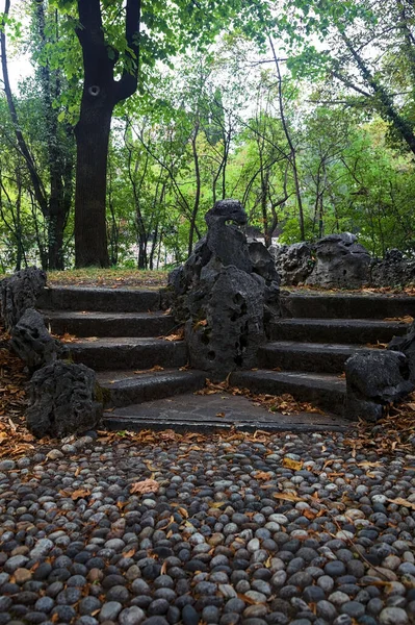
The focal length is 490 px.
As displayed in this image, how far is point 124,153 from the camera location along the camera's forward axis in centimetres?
1402

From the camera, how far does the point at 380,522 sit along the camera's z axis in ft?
6.67

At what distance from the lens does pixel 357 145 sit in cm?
1426

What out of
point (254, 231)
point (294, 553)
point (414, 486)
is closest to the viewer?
point (294, 553)

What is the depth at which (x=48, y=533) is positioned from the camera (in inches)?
78.5

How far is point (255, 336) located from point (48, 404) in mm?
1966

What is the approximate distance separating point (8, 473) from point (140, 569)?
1171 mm

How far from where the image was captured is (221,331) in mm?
4293

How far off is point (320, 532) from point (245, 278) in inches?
108

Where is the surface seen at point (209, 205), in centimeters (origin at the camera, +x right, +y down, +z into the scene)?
(7, -346, 1584)

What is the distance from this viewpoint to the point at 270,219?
15008 millimetres

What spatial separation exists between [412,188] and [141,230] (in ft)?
24.7

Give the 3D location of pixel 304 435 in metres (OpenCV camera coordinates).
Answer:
(0.62, 0.79, 3.12)

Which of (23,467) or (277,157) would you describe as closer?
(23,467)

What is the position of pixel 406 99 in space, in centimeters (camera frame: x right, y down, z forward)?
(431, -462, 1060)

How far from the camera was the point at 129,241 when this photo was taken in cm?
1530

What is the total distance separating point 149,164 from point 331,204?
602 cm

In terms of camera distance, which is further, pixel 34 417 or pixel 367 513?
pixel 34 417

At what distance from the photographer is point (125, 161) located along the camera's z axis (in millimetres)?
14031

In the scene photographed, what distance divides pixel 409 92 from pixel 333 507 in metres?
9.71

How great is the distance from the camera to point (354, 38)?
10023mm

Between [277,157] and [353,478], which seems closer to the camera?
[353,478]

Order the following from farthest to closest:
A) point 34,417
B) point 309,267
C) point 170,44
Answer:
point 170,44
point 309,267
point 34,417
